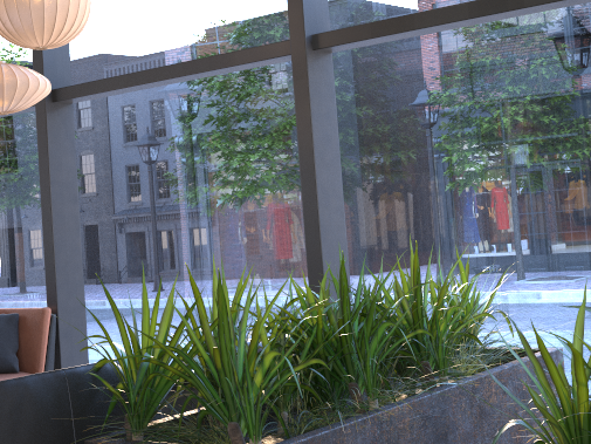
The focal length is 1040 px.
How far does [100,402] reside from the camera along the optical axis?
11.4 feet

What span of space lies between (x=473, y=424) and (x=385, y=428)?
514 mm

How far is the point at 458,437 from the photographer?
11.8 ft

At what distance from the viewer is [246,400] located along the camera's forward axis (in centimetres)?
287

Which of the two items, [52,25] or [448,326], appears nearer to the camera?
[448,326]

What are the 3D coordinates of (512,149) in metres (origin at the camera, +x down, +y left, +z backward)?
(-1.41, -4.24, -20.02)

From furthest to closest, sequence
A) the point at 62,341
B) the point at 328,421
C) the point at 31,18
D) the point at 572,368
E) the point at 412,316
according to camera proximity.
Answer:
the point at 62,341 > the point at 31,18 > the point at 412,316 > the point at 328,421 > the point at 572,368

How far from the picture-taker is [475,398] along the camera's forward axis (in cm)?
368

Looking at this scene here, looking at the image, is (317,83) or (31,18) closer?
(31,18)

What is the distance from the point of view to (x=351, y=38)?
4884 mm

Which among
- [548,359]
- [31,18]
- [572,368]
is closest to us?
[548,359]

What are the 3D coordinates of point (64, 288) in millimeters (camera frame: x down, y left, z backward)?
(390, 1367, -6427)

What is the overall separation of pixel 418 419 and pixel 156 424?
84 cm

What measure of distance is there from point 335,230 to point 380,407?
184 cm

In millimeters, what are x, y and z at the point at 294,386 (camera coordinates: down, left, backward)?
(484, 0, -3151)

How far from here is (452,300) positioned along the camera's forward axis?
14.1 ft

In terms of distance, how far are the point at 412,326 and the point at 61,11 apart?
85.0 inches

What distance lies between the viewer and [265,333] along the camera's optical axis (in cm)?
326

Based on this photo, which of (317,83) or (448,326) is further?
(317,83)

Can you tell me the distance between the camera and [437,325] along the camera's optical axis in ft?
12.2

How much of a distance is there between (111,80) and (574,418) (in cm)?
430

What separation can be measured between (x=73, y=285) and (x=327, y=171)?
2129 mm

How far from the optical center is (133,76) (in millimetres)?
5914
